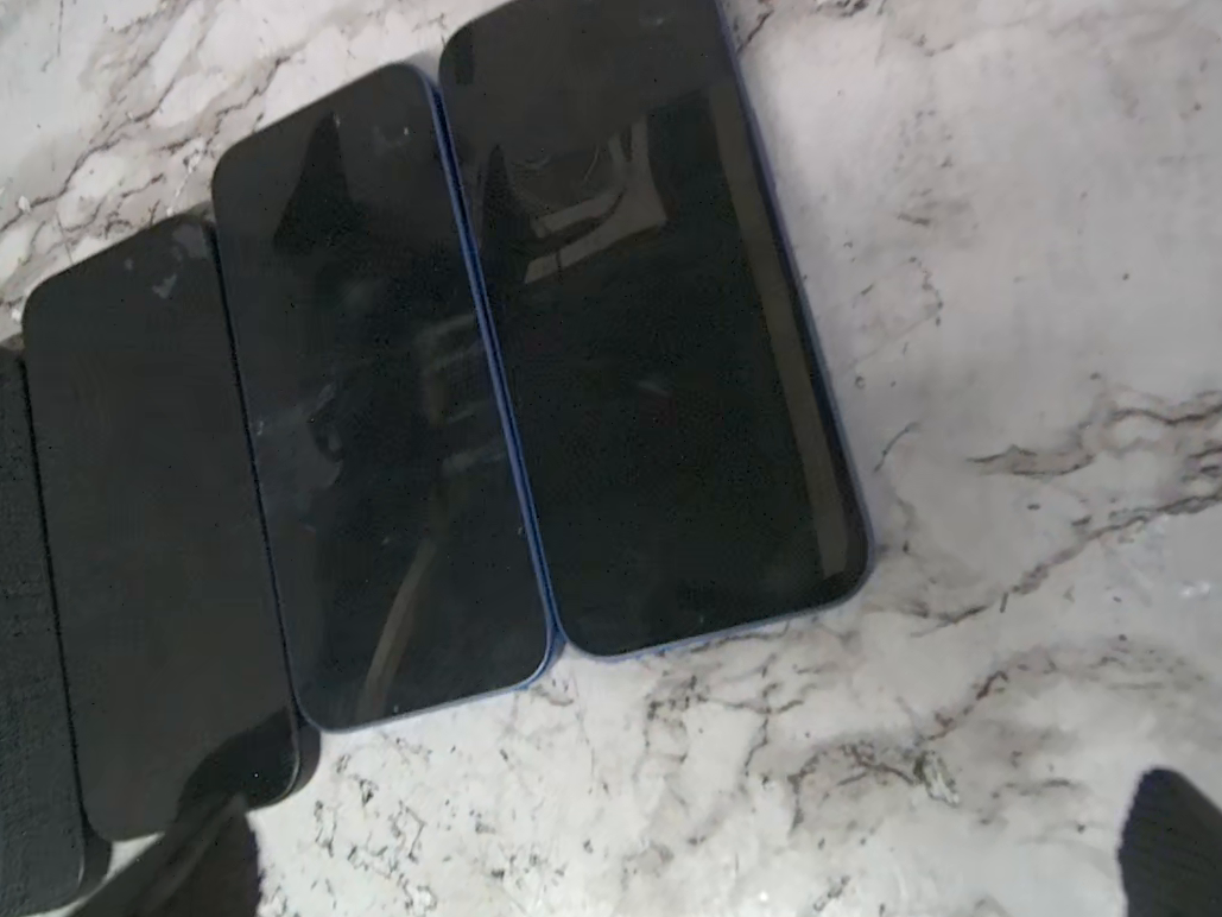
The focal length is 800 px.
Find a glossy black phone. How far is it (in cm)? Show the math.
Location: (672, 405)
Edge pixels: (493, 333), (788, 256)
Size in pixels = √((788 - 493)² + (333 - 256)²) = 305 px
Physical size ≈ 6.9 cm
Depth = focal length × physical size / size in pixels = 800 × 6.9 / 305 = 18.1 cm
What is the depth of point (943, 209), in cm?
16.8
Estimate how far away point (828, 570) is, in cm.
16.0
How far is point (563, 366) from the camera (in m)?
0.18
